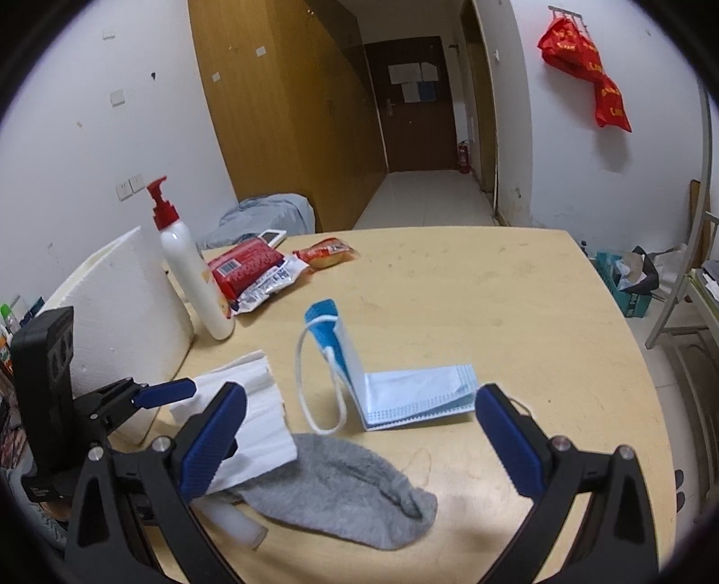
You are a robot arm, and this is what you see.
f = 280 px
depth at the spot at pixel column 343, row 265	37.7 centimetres
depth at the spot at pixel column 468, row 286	29.4 centimetres
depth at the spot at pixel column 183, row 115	109.5 centimetres
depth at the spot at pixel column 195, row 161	129.1 centimetres
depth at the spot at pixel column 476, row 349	22.7 centimetres
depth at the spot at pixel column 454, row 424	17.9 centimetres
